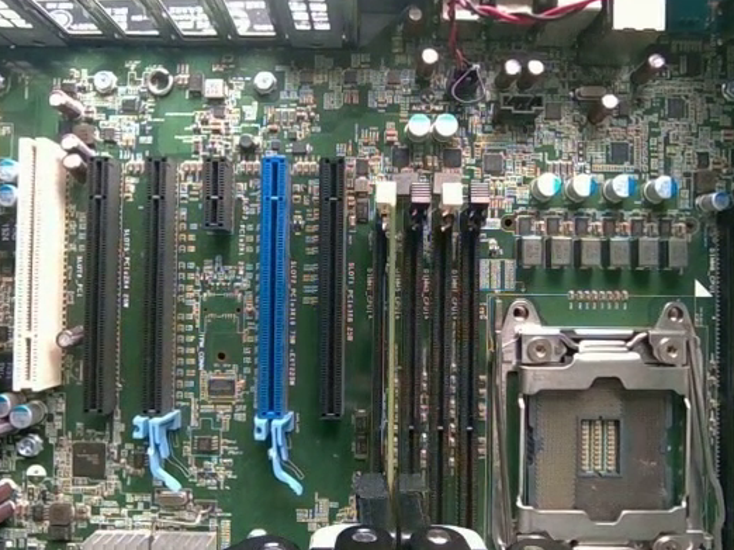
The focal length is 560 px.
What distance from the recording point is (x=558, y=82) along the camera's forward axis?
204 mm

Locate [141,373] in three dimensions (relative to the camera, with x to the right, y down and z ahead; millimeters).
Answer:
(-82, 36, 199)

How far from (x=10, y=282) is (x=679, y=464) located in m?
0.251

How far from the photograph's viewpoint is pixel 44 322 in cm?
18.9

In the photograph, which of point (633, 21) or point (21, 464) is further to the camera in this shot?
point (21, 464)

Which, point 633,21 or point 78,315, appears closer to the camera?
point 633,21

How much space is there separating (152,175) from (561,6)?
14.8 centimetres

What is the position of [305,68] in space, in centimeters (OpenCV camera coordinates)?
(-2.2, -7.6, 20.4)

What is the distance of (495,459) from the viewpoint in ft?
0.645

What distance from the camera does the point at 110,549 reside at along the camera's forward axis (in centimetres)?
18.9

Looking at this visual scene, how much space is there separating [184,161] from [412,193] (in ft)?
0.279

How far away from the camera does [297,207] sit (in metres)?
0.202

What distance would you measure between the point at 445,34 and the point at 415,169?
0.161 ft

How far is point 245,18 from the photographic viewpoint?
0.620 feet

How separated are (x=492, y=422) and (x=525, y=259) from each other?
0.195 ft

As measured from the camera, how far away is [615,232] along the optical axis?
0.660 feet

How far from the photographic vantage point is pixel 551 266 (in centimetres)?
19.8

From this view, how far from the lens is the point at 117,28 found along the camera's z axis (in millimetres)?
193

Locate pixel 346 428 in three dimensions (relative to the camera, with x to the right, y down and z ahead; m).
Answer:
(-0.007, 0.055, 0.199)

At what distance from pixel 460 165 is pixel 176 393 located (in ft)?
0.434
